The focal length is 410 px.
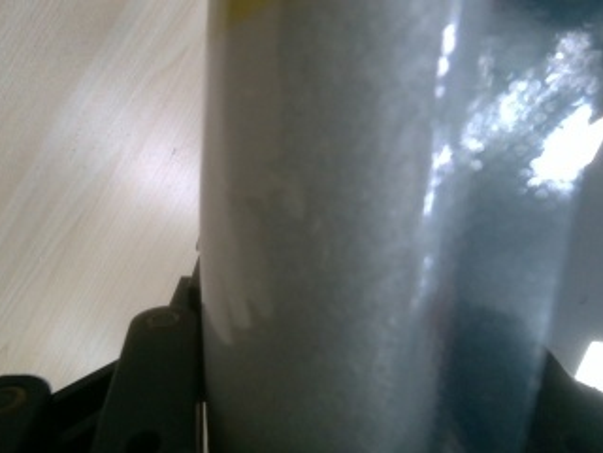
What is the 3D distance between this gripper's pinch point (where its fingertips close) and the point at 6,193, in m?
0.18

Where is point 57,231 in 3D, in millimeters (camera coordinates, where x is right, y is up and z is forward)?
(-160, -3, 255)

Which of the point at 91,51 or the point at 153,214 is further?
the point at 153,214

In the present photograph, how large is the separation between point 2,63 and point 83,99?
5.7 centimetres

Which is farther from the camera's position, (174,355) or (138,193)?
(138,193)

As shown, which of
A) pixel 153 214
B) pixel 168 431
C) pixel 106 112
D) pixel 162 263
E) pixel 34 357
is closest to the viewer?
pixel 168 431

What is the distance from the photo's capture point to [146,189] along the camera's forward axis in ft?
1.13

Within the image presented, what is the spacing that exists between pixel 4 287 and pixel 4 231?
0.144 ft

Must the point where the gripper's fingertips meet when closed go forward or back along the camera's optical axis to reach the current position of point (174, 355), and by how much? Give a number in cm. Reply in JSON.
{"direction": "back", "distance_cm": 4.8}

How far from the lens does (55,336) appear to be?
0.32 m

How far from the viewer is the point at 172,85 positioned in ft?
1.00

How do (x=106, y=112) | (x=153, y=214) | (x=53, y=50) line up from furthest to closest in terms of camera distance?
(x=153, y=214) → (x=106, y=112) → (x=53, y=50)

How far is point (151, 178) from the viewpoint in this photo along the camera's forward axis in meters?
0.34

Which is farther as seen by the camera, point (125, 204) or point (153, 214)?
point (153, 214)

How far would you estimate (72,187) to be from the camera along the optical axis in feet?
0.82

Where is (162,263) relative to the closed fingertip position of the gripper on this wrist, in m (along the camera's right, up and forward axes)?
(-0.158, -0.036, 0.345)

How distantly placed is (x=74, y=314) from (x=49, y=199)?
136 millimetres

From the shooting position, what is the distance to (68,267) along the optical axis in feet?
0.94

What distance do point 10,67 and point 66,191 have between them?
0.300 feet

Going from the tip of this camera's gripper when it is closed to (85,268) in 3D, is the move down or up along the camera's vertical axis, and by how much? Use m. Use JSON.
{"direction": "down", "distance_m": 0.027}

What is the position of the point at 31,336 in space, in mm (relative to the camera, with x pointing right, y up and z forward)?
(-199, -81, 283)

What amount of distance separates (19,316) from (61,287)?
3.6cm

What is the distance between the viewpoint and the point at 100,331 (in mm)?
395

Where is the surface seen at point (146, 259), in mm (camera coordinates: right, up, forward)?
(-162, -34, 413)

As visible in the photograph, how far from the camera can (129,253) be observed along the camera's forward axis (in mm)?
371

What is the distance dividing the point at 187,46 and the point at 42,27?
13.2cm

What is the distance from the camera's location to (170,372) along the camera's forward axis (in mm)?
61
